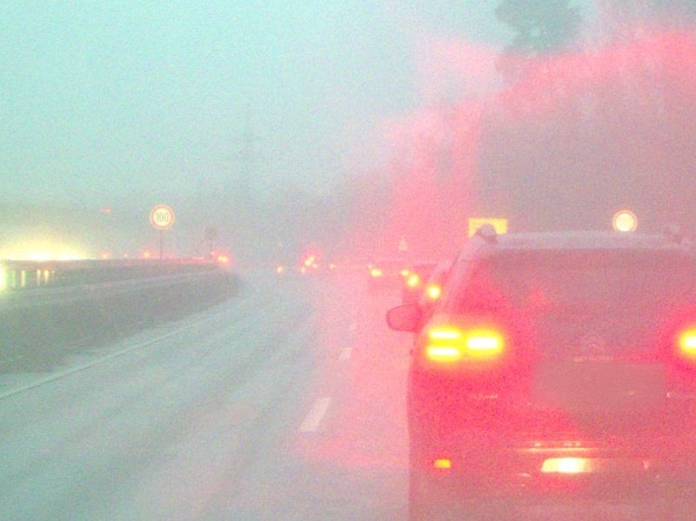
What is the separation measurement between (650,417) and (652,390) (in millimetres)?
122

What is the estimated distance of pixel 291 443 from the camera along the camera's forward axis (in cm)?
1360

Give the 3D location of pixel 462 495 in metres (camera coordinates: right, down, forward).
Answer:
(0.53, 1.08, 13.62)

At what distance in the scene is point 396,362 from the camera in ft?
44.9

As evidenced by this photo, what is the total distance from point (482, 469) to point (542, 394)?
1.46ft

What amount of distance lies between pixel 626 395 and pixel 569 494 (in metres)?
0.53

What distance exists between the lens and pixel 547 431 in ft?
44.4

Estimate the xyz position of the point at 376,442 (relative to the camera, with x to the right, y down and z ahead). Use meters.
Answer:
(0.13, 0.84, 13.63)

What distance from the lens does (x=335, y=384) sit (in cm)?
1376

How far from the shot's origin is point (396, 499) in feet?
44.9

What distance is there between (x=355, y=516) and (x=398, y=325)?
894 millimetres

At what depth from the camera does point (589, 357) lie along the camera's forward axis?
13509 mm

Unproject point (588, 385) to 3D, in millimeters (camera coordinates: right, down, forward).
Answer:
(1104, 572, 13541)

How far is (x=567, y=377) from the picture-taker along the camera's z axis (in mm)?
13532

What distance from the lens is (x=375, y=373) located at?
1371cm

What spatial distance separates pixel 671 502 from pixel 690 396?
1.62ft

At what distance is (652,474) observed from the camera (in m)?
13.5

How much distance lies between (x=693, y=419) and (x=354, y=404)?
1574mm
